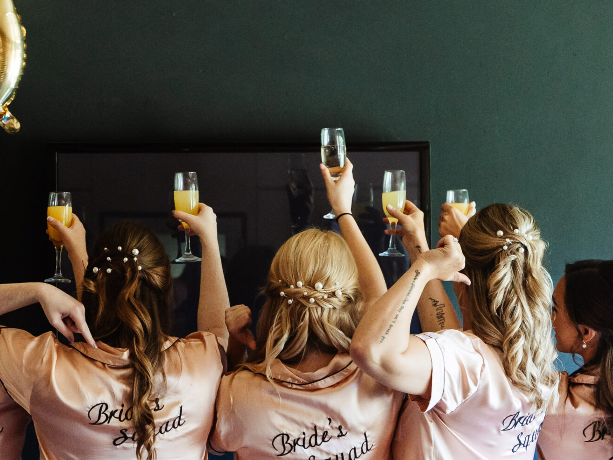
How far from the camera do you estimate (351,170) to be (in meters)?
2.38

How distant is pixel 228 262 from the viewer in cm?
275

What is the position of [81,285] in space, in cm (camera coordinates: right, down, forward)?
(-57, 14, 195)

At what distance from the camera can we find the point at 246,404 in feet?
5.90

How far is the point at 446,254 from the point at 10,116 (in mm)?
1661

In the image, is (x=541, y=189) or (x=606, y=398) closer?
(x=606, y=398)

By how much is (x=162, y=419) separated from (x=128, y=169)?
3.85 ft

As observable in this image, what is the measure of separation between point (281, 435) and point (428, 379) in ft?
1.16

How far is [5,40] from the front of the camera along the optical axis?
2.66m

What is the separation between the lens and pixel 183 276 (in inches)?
107

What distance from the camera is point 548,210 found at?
302 centimetres

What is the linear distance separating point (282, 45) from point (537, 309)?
147 cm

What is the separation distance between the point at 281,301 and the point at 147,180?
3.54 feet

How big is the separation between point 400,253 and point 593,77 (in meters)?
1.21

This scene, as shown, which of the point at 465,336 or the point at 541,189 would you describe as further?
the point at 541,189

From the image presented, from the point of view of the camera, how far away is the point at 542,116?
9.97 ft

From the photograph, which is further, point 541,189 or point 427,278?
point 541,189

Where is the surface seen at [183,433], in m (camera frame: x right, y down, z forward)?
(-0.29, 0.47, 1.80)

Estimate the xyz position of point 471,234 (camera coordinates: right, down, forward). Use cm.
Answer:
(40, 1, 200)

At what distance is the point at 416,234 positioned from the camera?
230 cm

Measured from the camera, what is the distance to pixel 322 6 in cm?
296
